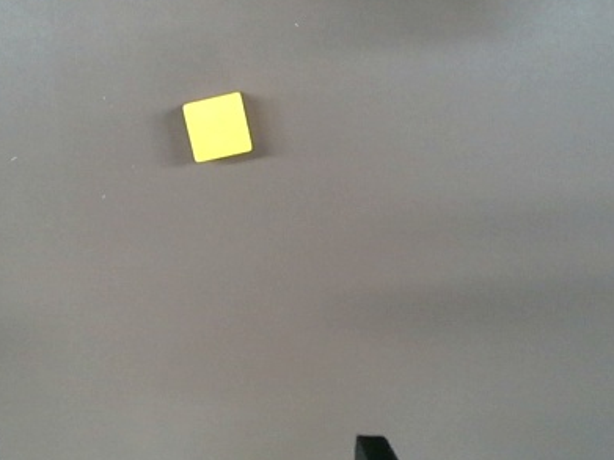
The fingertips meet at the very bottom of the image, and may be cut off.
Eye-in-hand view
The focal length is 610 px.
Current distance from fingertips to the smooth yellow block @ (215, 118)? 369 millimeters
